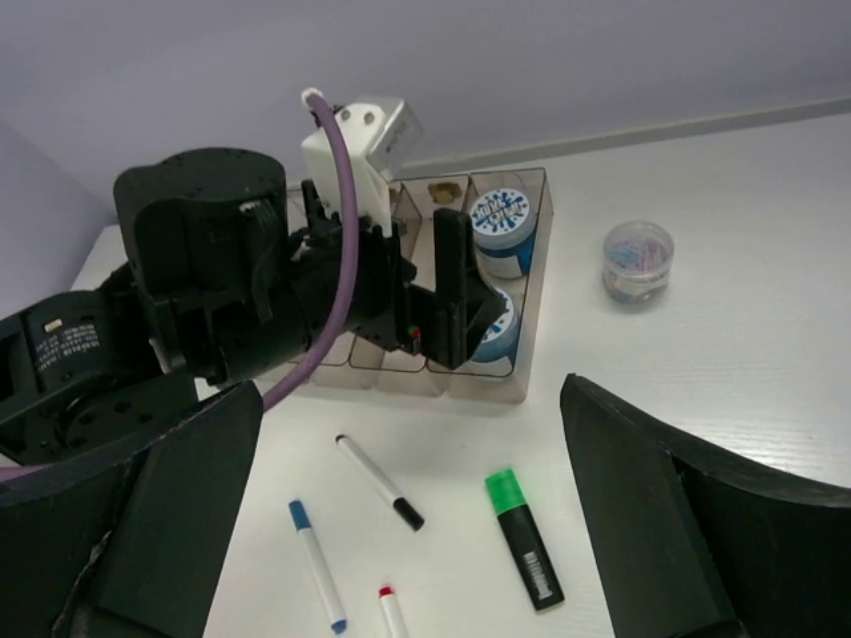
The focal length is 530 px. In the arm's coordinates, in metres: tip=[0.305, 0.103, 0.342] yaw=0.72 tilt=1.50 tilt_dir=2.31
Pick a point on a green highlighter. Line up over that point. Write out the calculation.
Green highlighter: at (521, 538)
Where the gripper would land: (568, 578)
Offset right in the image ≈ -0.029 m
Offset up in the image ≈ 0.028 m
Image right, in the arm's axes = (cos(yaw), sin(yaw)) = (cos(0.72), sin(0.72)) = (0.752, 0.659)
Image up, in the arm's axes = (-sin(yaw), cos(yaw)) = (-0.659, 0.752)
Move = offset right × image right + offset up × image up = -0.029 × (0.752, 0.659) + 0.028 × (-0.659, 0.752) = (-0.040, 0.002) m
Goal = tip + move = (0.305, 0.103) + (-0.040, 0.002) = (0.265, 0.105) m
Length of the move = √((-0.040)² + 0.002²) = 0.040 m
Lined up already (within 0.02 m)? 0.040 ≥ 0.02, so no
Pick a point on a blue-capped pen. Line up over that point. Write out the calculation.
Blue-capped pen: at (317, 565)
Where the gripper would land: (568, 578)
Offset right in the image ≈ -0.211 m
Offset up in the image ≈ 0.023 m
Image right, in the arm's axes = (cos(yaw), sin(yaw)) = (cos(0.72), sin(0.72)) = (0.752, 0.659)
Image up, in the arm's axes = (-sin(yaw), cos(yaw)) = (-0.659, 0.752)
Move = offset right × image right + offset up × image up = -0.211 × (0.752, 0.659) + 0.023 × (-0.659, 0.752) = (-0.174, -0.122) m
Goal = tip + move = (0.305, 0.103) + (-0.174, -0.122) = (0.131, -0.019) m
Length of the move = √((-0.174)² + (-0.122)²) = 0.213 m
Lined up already (within 0.02 m)? 0.213 ≥ 0.02, so no
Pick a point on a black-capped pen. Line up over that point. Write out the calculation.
Black-capped pen: at (379, 483)
Where the gripper would land: (568, 578)
Offset right in the image ≈ -0.153 m
Offset up in the image ≈ 0.089 m
Image right, in the arm's axes = (cos(yaw), sin(yaw)) = (cos(0.72), sin(0.72)) = (0.752, 0.659)
Image up, in the arm's axes = (-sin(yaw), cos(yaw)) = (-0.659, 0.752)
Move = offset right × image right + offset up × image up = -0.153 × (0.752, 0.659) + 0.089 × (-0.659, 0.752) = (-0.174, -0.034) m
Goal = tip + move = (0.305, 0.103) + (-0.174, -0.034) = (0.131, 0.069) m
Length of the move = √((-0.174)² + (-0.034)²) = 0.177 m
Lined up already (within 0.02 m)? 0.177 ≥ 0.02, so no
